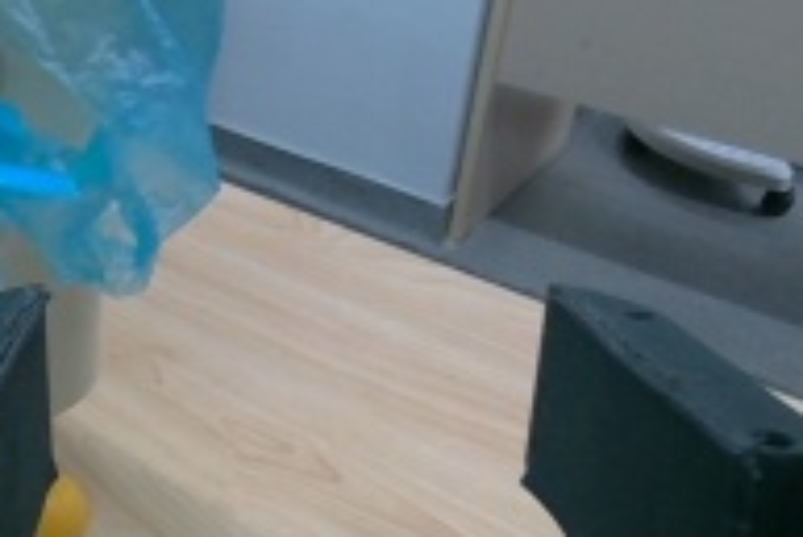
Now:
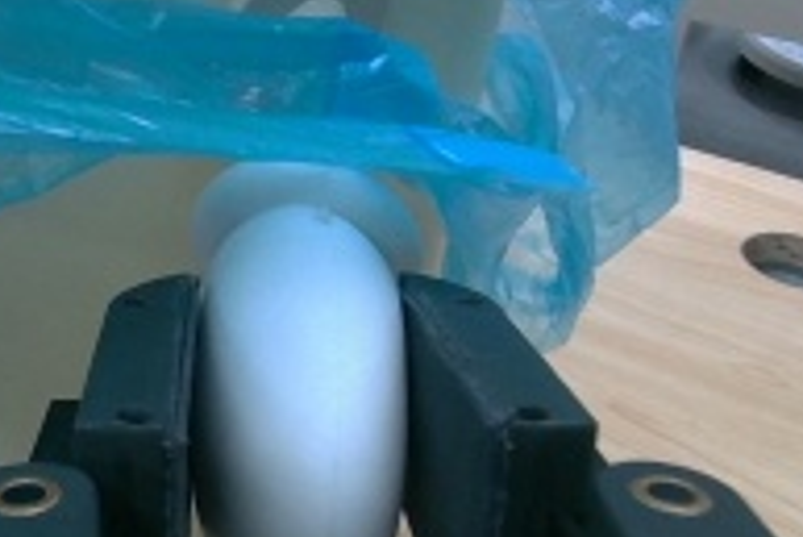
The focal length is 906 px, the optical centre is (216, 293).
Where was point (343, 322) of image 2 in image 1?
out of view
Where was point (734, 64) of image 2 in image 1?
[623, 144]
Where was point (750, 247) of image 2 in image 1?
hidden
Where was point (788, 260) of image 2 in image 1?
hidden
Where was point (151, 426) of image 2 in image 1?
on the gripper
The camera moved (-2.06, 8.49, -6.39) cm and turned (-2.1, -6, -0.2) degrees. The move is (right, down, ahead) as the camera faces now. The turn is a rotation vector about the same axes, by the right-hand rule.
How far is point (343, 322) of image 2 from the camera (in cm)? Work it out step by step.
Same point in image 1: out of view, so can't triangulate
Depth by eye ≈ 9.3 cm
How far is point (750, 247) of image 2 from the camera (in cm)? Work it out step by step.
Same point in image 1: hidden, so can't triangulate
Depth by eye ≈ 44.4 cm
